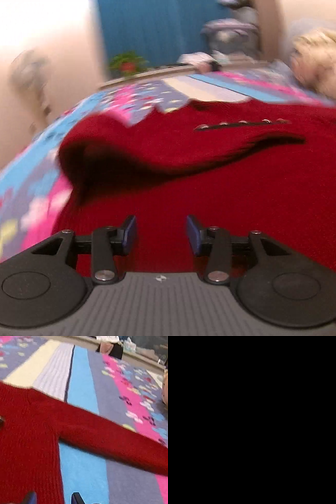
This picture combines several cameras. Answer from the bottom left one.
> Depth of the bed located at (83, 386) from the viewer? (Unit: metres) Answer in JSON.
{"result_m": 0.720}
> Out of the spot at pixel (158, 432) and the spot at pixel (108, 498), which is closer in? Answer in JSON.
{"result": "spot at pixel (108, 498)"}
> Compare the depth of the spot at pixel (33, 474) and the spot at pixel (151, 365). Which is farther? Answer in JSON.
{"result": "spot at pixel (151, 365)"}
